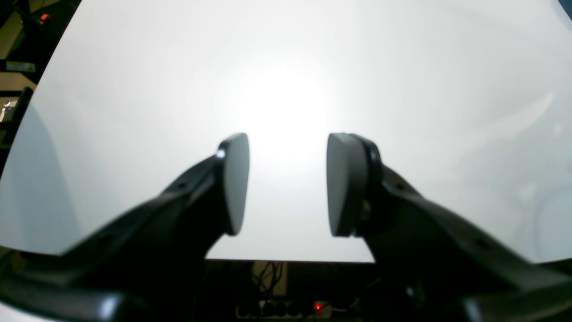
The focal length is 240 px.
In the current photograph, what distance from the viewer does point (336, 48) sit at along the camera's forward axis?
29.7 cm

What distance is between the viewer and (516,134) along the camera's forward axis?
0.736ft

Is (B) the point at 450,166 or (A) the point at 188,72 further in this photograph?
(A) the point at 188,72

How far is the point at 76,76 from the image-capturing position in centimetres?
36.0

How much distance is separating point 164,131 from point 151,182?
0.212 ft

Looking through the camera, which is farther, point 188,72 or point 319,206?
point 188,72

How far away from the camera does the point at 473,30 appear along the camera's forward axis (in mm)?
274

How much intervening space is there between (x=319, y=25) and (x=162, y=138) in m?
0.245

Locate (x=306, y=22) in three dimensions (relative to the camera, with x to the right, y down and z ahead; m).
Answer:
(0.021, -0.187, 0.322)

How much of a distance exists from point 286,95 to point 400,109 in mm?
126

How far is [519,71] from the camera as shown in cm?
24.7

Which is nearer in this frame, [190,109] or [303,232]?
[303,232]

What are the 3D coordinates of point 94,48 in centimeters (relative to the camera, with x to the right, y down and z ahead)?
(-31.1, -18.3, 37.9)

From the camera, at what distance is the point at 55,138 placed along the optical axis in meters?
0.319

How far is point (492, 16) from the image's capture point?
0.278m

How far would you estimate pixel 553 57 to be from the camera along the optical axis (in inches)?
9.73

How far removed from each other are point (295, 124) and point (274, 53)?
0.363 ft

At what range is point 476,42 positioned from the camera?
0.880ft

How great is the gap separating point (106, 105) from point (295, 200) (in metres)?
0.293

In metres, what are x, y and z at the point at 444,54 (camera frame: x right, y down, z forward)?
(0.172, -0.122, 0.269)

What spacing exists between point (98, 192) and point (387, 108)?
1.099ft
